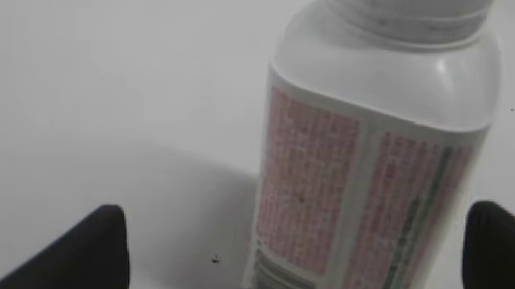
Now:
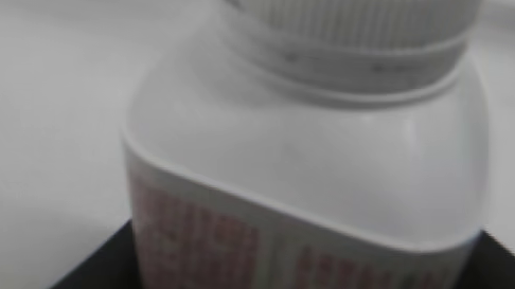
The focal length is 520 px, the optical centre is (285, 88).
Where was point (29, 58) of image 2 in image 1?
[168, 42]
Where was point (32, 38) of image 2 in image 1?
[168, 26]
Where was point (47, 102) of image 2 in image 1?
[188, 76]
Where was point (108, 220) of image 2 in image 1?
[248, 163]
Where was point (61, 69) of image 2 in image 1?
[194, 51]
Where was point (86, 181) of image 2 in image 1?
[227, 135]
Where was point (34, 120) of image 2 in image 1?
[182, 89]
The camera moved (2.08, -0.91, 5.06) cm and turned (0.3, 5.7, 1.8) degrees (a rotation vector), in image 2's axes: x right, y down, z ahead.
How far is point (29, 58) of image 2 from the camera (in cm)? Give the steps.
In image 1: (168, 42)
Lens distortion: small
With the camera's turn undone = (168, 42) rotated by (-0.3, -5.7, -1.8) degrees = (111, 48)
Shift in x = 111 - 29 = 82 px
Pixels from centre = 111 - 285 = -174 px
Depth = (focal length * move right - pixels from centre * move ahead) / shift = (520 * 2.08 - (-174) * 5.06) / 82 = (1081.6 - (-880.44)) / 82 = 1962.04 / 82 = 23.9 cm
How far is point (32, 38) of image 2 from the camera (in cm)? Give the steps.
In image 1: (168, 26)
Lens distortion: small
With the camera's turn undone = (168, 26) rotated by (-0.3, -5.7, -1.8) degrees = (110, 32)
Shift in x = 110 - 32 = 78 px
Pixels from centre = 110 - 285 = -175 px
Depth = (focal length * move right - pixels from centre * move ahead) / shift = (520 * 2.08 - (-175) * 5.06) / 78 = (1081.6 - (-885.5)) / 78 = 1967.1 / 78 = 25.2 cm
